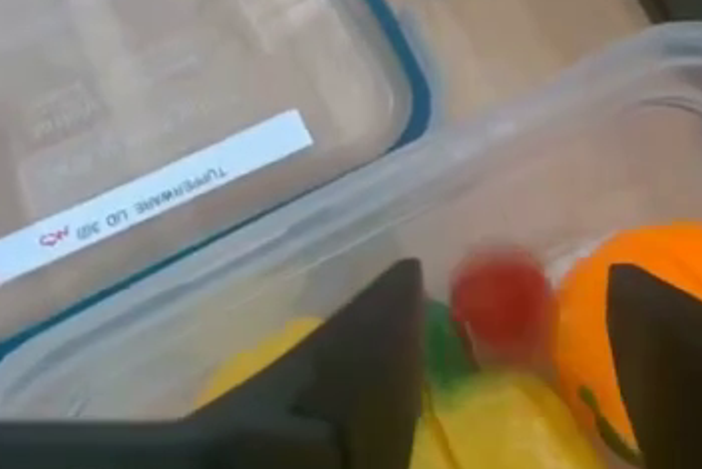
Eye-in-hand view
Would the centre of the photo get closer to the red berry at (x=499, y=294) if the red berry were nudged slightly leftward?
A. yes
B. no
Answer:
A
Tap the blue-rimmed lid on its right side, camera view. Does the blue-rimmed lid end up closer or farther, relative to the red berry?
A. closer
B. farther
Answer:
B
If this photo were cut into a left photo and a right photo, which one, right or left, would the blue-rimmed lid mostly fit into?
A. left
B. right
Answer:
A
